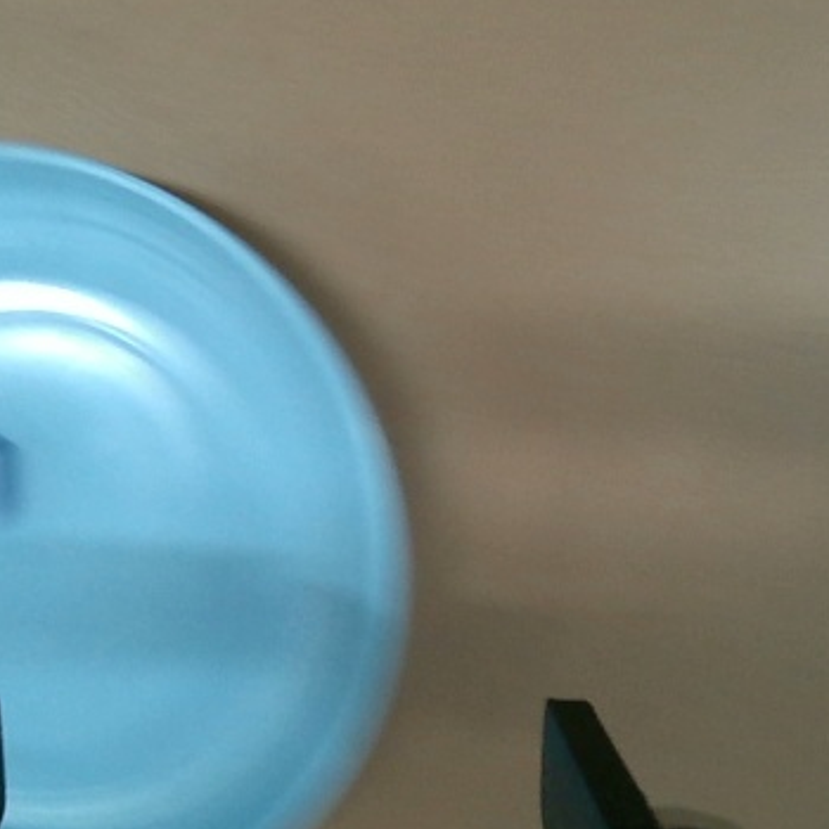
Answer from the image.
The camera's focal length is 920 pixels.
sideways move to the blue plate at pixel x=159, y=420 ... 3.4 cm left
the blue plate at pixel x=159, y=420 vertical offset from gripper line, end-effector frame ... 5.1 cm up
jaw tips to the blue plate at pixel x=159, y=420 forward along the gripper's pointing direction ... 7.9 cm
